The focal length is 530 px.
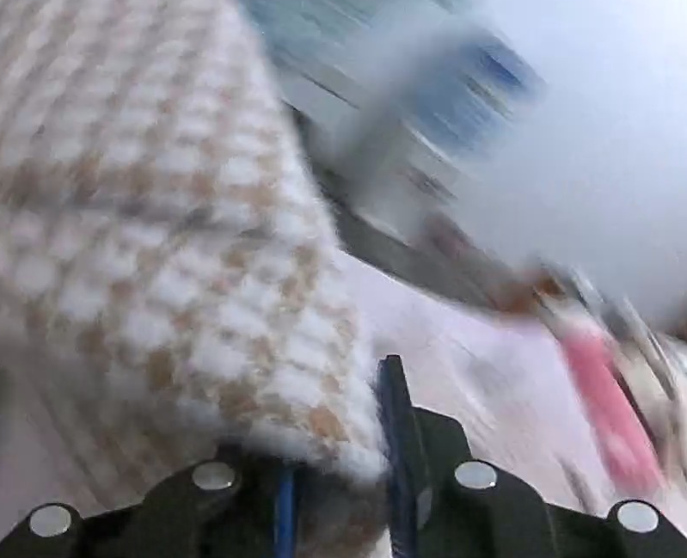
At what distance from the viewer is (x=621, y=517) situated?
65mm

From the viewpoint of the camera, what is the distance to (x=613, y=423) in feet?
2.16

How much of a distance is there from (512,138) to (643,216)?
2.914ft

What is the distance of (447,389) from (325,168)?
1.55 metres

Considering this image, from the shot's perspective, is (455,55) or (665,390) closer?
(665,390)

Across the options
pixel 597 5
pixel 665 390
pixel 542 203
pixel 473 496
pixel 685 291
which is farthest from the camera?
pixel 685 291

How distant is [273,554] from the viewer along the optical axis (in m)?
0.06

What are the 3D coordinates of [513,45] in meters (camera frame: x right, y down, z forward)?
(0.596, -0.804, 1.645)

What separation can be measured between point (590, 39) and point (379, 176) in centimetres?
95.2

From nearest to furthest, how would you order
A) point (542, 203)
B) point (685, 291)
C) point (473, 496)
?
point (473, 496), point (542, 203), point (685, 291)

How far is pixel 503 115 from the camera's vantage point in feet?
5.46

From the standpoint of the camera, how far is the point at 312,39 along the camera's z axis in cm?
158.3

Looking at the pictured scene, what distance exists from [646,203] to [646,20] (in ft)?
2.87

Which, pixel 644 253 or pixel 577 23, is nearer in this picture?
pixel 577 23

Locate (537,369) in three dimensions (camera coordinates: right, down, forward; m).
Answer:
(0.258, 0.122, 0.667)

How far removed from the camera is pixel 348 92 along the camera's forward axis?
1.76 meters

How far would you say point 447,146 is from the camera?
1.72 meters

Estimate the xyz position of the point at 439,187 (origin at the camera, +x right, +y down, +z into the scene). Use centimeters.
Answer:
(33.3, -31.3, 179.2)

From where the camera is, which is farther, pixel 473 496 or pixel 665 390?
pixel 665 390

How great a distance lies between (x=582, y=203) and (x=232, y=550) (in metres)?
2.30

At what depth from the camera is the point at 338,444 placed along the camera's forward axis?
0.263 feet

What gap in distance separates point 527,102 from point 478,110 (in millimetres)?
288

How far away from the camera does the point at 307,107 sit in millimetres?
1773
